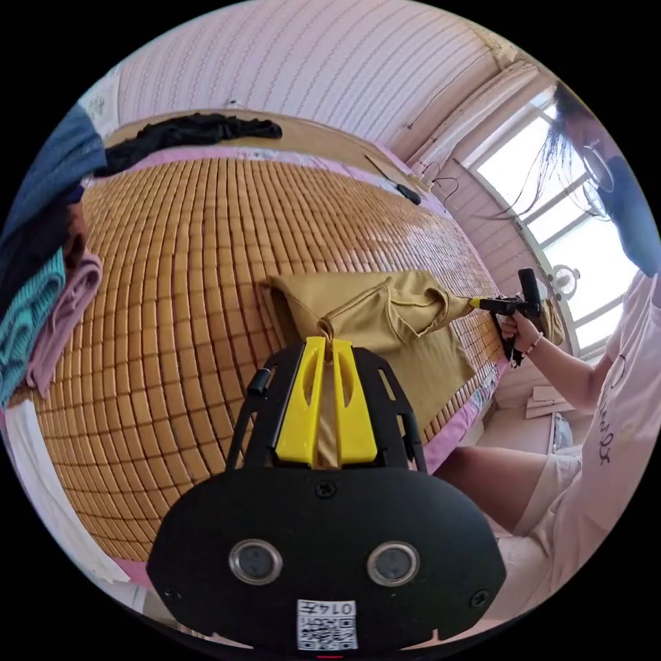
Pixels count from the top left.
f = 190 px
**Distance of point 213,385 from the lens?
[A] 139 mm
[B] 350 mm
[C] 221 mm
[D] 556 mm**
C

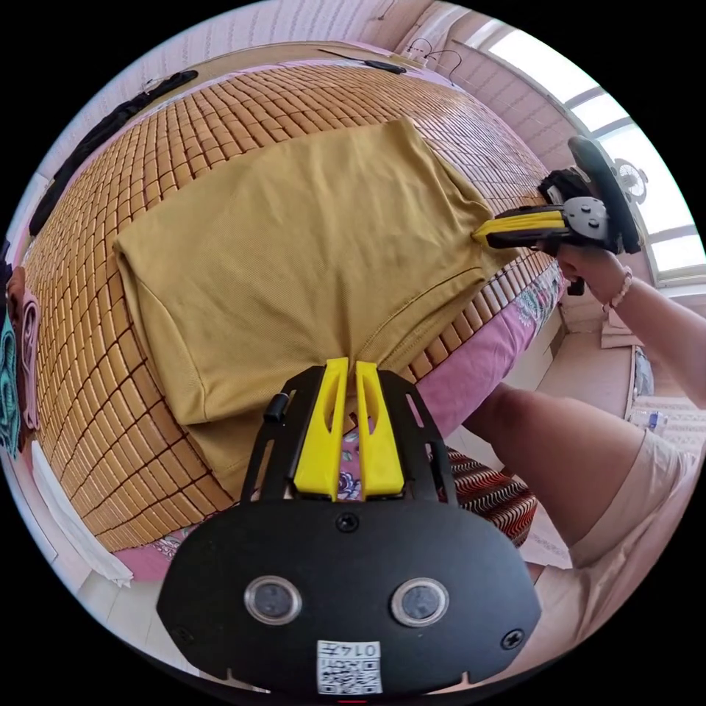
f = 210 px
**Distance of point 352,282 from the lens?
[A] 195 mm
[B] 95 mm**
A

